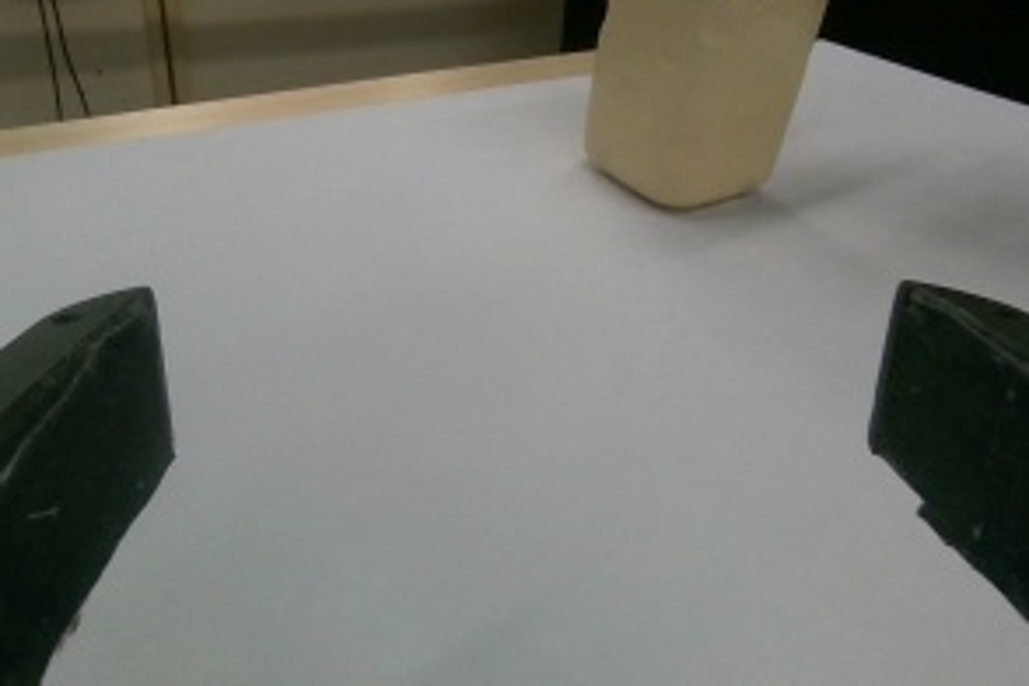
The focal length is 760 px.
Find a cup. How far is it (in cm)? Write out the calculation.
Position in the image: (705, 47)
Opposite edges: (601, 56), (791, 104)
Size in pixels = √((791 − 601)² + (104 − 56)²) = 196 px
True size ≈ 9.4 cm
Depth = focal length × true size / size in pixels = 760 × 9.4 / 196 = 36.4 cm
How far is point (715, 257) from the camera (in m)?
0.347
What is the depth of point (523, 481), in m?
0.228
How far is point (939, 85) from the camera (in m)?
0.597
